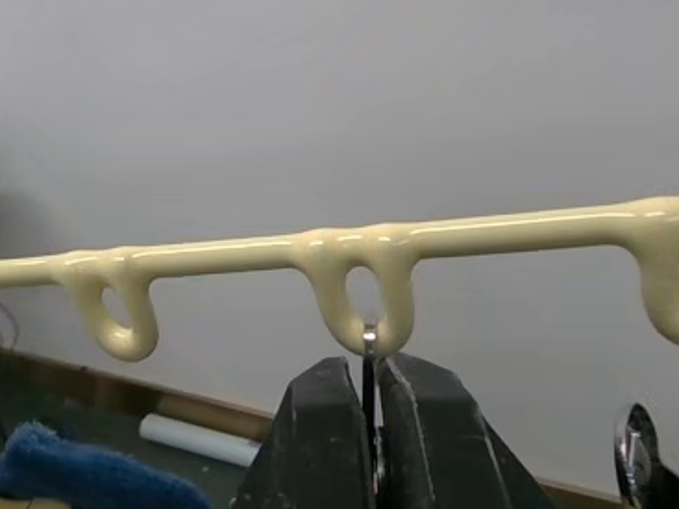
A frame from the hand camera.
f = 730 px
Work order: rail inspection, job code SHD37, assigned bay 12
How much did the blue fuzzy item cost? Can't tell from the photo
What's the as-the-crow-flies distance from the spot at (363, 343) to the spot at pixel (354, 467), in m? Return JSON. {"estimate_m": 0.039}
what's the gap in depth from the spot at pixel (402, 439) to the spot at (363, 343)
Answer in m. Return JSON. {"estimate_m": 0.029}
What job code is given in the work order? SHD37
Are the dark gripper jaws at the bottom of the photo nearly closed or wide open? Nearly closed
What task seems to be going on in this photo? The gripper seems to be hanging a hook on a loop of the cream-coloured rail, or taking it off.
